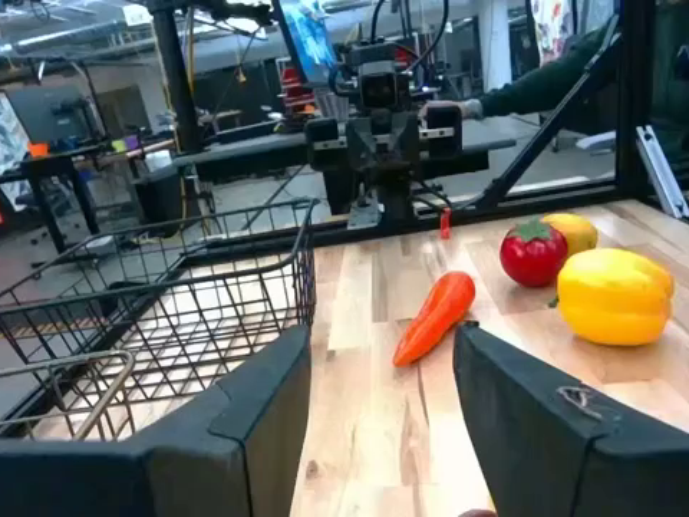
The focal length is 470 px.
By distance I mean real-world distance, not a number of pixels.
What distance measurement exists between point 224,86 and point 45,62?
2.187 metres

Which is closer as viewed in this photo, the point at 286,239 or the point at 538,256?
the point at 538,256

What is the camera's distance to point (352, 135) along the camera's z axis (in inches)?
21.64

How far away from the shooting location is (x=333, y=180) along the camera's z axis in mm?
1102

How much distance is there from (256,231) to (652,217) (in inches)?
24.84

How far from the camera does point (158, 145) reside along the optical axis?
4.211m

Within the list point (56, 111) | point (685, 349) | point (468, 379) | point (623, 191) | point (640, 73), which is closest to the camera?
point (468, 379)

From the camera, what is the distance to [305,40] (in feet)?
3.479

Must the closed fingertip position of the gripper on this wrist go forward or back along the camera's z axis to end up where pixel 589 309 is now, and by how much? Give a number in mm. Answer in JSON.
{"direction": "forward", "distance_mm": 262}

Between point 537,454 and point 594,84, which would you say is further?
point 594,84

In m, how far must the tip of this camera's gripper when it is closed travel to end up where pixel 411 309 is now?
0.409

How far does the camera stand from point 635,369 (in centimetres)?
35.4

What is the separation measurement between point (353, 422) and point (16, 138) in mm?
5360

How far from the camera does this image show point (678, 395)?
321 millimetres

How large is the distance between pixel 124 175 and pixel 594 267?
4.369 m

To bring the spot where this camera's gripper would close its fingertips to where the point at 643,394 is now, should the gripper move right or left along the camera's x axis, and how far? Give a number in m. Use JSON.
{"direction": "right", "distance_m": 0.203}

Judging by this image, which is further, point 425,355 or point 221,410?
point 425,355

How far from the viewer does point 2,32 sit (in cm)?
448.1

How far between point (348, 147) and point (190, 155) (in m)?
0.690

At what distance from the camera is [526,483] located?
73mm

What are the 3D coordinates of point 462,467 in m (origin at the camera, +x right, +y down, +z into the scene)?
(0.077, 0.135, 0.299)

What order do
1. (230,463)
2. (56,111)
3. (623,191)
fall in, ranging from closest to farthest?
(230,463) → (623,191) → (56,111)

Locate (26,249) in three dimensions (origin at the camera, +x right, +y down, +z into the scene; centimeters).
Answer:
(-327.7, -9.6, 472.6)

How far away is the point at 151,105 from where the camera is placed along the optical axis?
469.2cm

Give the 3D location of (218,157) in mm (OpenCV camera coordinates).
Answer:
(-301, -242, 1112)

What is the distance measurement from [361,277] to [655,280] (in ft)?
1.119

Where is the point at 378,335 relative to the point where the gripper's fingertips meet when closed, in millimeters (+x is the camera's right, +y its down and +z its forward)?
(25, 58, 362)
